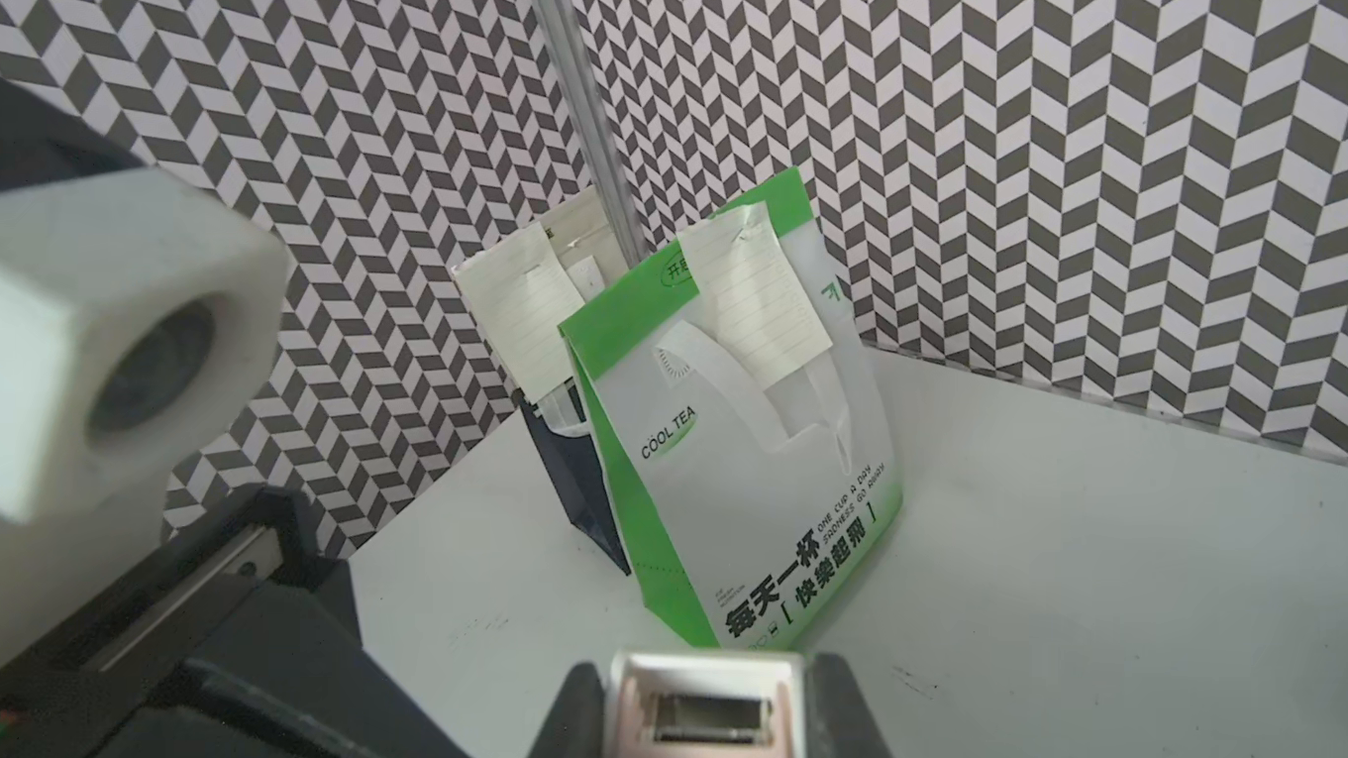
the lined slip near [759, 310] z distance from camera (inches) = 16.3
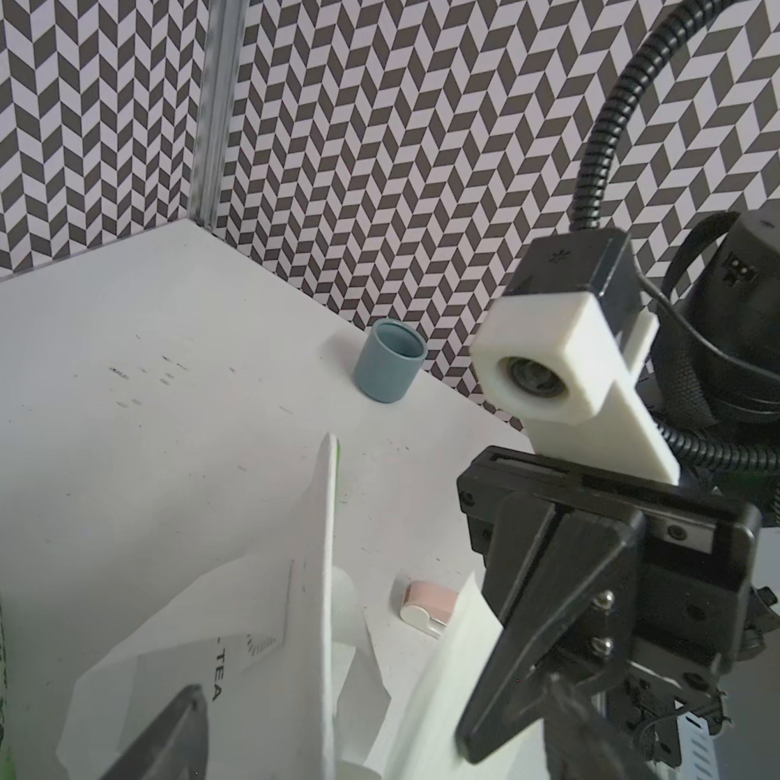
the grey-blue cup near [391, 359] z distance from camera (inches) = 21.8
